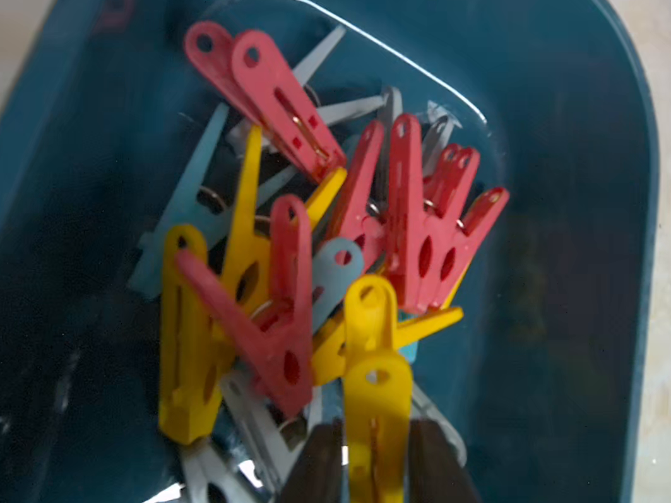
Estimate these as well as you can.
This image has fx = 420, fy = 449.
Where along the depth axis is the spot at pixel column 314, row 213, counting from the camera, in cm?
12.2cm
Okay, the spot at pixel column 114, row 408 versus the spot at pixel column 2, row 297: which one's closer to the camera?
the spot at pixel column 2, row 297
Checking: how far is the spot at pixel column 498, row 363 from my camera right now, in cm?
16.7cm
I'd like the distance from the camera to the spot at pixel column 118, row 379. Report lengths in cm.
12.7cm
